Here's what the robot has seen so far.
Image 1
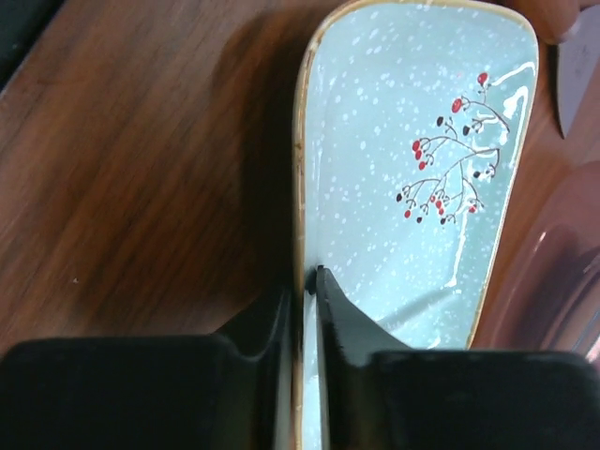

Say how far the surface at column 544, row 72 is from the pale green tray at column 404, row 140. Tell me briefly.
Estimated: 0.138 m.
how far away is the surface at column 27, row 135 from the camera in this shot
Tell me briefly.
0.087 m, roughly.
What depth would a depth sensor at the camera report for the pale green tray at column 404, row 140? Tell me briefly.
Maybe 0.155 m.
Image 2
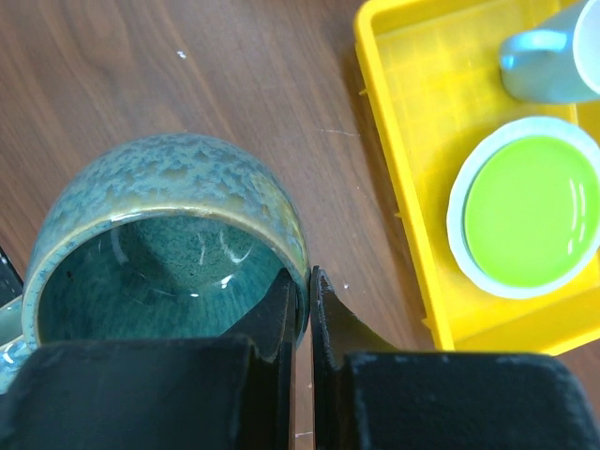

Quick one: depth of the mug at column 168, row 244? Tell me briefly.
0.168 m from the camera.
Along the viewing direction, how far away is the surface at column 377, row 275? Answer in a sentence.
I'd say 0.399 m.
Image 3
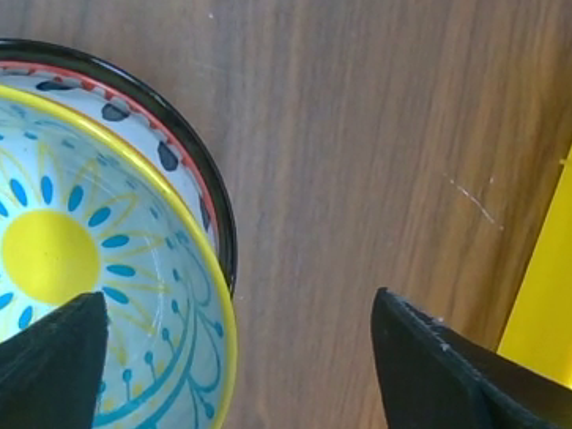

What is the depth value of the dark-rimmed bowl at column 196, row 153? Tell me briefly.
0.181 m from the camera.
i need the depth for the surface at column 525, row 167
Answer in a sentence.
I'd say 0.298 m.
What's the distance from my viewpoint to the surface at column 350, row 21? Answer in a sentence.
It's 0.255 m away.
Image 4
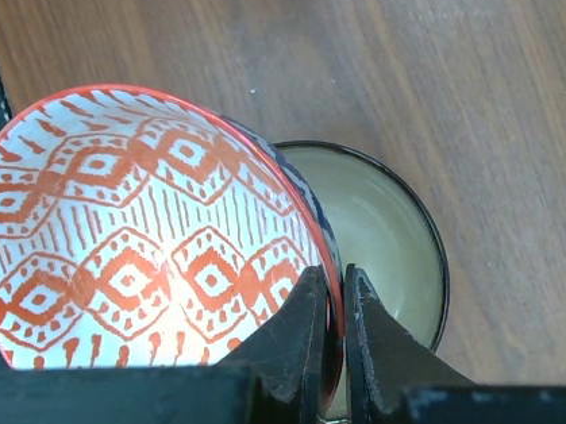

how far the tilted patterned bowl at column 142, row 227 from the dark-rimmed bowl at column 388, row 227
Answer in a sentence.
The distance is about 0.107 m.
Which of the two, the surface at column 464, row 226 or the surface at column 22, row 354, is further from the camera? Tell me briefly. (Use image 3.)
The surface at column 464, row 226, I'd say.
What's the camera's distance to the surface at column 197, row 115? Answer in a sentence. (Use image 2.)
The depth is 0.343 m.
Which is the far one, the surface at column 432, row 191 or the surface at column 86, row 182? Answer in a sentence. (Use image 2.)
The surface at column 432, row 191 lies farther out.
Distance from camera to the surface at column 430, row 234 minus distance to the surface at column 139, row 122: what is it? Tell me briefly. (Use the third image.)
Looks like 0.138 m.
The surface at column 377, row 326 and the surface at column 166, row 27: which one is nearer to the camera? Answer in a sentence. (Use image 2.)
That would be the surface at column 166, row 27.
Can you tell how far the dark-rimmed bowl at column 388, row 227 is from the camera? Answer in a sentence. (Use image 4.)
I'd estimate 0.237 m.
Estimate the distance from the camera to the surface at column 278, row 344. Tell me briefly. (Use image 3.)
Maybe 0.281 m.
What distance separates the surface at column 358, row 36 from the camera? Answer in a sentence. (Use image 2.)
It's about 0.295 m away.
